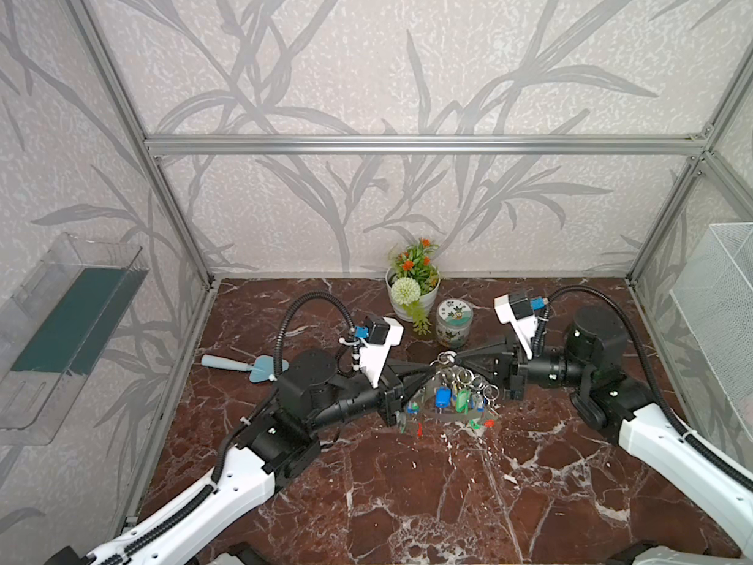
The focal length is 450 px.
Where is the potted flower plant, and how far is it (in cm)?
(412, 277), 102.6 cm
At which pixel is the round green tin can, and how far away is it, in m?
(454, 315), 1.040 m
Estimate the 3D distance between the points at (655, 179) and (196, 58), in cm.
102.4
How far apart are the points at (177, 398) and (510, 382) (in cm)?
76.6
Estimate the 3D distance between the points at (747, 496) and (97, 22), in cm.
118.4
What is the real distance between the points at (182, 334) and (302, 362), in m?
0.763
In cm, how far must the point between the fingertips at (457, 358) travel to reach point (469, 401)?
7.1
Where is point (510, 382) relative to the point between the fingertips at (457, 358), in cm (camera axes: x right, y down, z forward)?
6.7, 2.8, -5.5
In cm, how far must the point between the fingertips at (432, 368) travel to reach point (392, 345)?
10.3
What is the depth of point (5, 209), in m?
0.652
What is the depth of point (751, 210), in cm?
84.0
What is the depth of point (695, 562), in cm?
55.6
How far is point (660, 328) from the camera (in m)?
1.186
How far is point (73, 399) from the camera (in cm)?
62.3
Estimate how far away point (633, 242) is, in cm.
121.1
